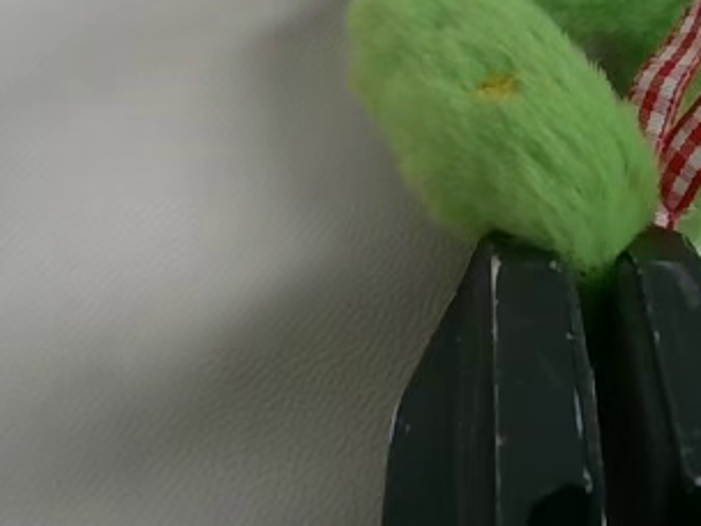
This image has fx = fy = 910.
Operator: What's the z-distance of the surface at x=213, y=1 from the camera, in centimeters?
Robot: 12.2 cm.
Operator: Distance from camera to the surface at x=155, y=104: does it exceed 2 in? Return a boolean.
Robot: True
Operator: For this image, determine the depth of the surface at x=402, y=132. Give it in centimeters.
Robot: 9.1 cm.
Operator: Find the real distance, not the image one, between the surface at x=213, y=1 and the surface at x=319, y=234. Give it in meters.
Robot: 0.036 m.
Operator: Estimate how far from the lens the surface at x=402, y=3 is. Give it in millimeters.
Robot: 94 mm.
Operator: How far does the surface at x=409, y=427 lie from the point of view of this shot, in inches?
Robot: 2.7 in.
